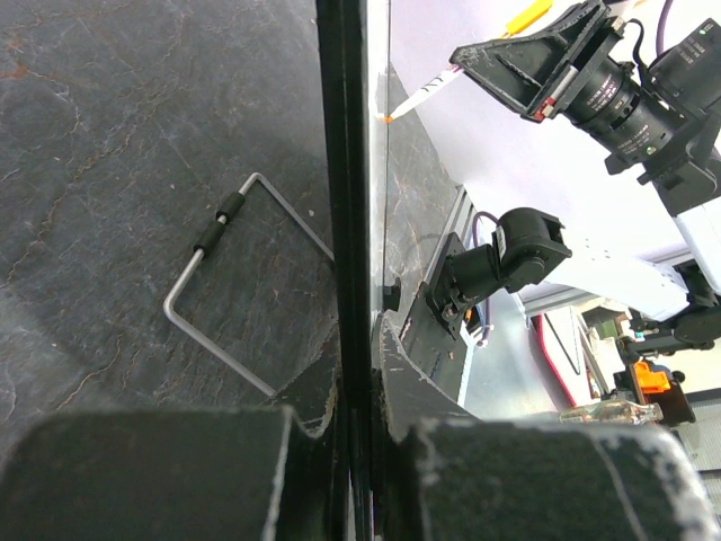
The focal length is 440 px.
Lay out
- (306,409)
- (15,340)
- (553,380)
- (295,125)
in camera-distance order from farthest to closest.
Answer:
(553,380), (295,125), (15,340), (306,409)

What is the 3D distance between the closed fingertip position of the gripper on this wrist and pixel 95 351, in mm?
132

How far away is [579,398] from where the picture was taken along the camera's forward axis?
985 mm

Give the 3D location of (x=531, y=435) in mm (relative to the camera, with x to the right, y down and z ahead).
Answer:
(12, 12, 32)

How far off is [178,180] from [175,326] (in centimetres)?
9.3

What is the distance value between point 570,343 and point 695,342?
523 millimetres

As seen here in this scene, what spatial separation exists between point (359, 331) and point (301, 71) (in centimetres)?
43.9

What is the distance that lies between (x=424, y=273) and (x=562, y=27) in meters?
0.29

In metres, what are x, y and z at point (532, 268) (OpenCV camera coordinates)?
(0.191, -0.003, 0.512)

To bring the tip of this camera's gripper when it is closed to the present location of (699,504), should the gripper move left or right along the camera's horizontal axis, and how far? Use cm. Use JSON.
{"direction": "right", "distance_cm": 2.5}

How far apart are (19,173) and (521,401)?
682 mm

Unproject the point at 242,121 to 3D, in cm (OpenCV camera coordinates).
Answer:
(-9.8, -11.8, 34.5)

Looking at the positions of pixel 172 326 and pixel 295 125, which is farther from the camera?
pixel 295 125

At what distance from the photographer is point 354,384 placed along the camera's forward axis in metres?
0.09

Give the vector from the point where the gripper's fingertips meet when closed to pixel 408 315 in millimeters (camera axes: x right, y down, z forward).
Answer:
(46, 27, 324)

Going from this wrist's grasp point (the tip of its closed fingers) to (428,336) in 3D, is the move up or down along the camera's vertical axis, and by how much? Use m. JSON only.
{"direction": "down", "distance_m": 0.053}

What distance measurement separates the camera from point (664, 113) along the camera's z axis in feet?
1.26

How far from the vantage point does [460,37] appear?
71.7 cm

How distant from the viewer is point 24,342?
17.7cm

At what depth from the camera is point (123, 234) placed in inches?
9.00

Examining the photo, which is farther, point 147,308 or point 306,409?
point 147,308

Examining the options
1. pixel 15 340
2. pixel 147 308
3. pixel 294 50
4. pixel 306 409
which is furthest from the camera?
pixel 294 50

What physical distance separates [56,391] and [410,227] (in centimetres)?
43.8

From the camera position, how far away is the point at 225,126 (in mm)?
326

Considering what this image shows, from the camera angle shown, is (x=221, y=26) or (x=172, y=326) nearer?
(x=172, y=326)

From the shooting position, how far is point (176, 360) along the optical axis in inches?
9.05

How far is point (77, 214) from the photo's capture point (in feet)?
0.69
